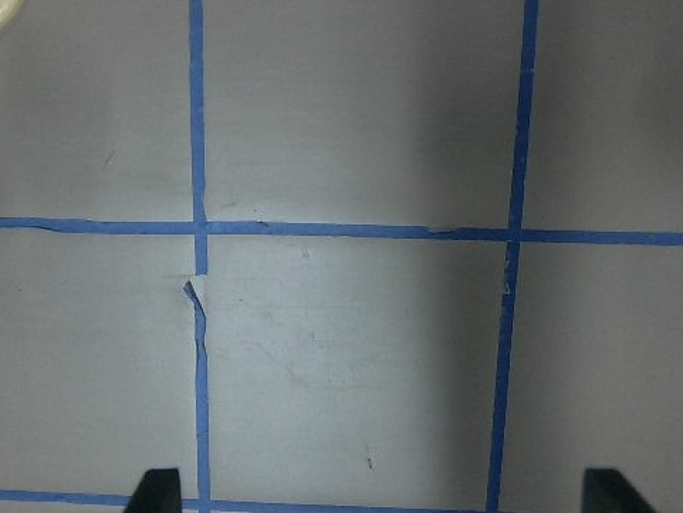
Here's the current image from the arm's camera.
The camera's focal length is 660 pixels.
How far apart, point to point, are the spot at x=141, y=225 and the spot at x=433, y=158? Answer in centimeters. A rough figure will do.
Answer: Estimated: 23 centimeters.
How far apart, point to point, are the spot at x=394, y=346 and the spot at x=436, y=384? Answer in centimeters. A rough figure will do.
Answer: Estimated: 5 centimeters.
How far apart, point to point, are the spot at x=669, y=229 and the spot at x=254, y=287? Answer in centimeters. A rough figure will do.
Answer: Estimated: 32 centimeters.
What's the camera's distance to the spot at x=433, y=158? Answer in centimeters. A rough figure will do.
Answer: Close to 50 centimeters.
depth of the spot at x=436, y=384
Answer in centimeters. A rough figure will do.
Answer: Estimated at 53 centimeters.
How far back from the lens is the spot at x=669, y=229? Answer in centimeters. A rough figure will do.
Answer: About 50 centimeters from the camera.
